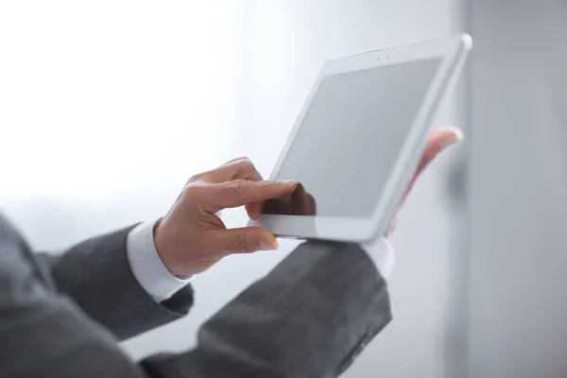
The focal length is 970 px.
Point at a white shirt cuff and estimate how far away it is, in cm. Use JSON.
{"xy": [150, 265], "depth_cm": 94.0}
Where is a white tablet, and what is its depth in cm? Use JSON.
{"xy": [362, 141], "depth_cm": 85.0}
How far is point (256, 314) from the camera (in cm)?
72.4
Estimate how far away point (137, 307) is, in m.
0.947
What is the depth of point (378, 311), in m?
0.744
